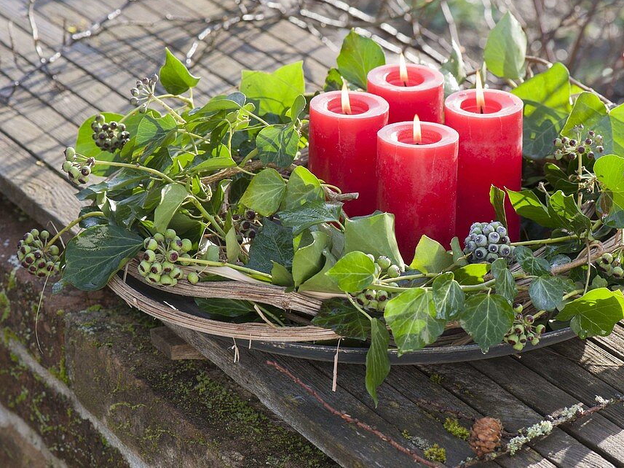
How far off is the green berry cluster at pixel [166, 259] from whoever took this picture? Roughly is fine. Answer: 1029 millimetres.
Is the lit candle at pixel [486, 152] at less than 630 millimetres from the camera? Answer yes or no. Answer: No.
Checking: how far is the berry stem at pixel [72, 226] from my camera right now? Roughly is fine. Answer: 1123 millimetres.
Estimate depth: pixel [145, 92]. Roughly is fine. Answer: 1118 millimetres.
